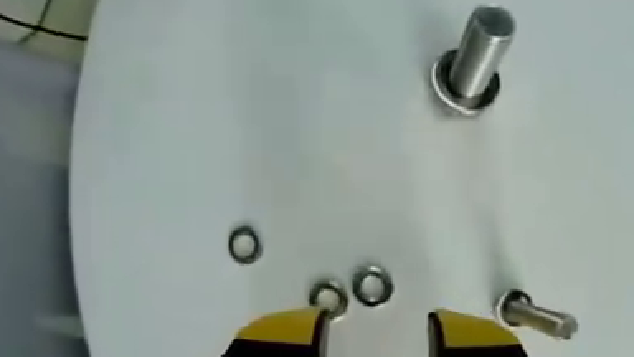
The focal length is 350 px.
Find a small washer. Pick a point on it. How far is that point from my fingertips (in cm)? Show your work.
Where the fingertips would meet: at (372, 322), depth: about 12.5 cm
Small washer: at (367, 273), depth: about 16.0 cm
Forward = object depth - fingertip depth = 16.0 - 12.5 = 3.5 cm
Right of the fingertips: about -0.2 cm
Down from the fingertips: about -0.9 cm
Straight-line distance = sqrt(forward^2 + right^2 + down^2) = sqrt(3.5^2 + (-0.2)^2 + (-0.9)^2) = 3.6 cm
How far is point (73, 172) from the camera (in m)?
0.184
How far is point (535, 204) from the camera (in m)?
0.164
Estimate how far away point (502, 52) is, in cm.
12.9
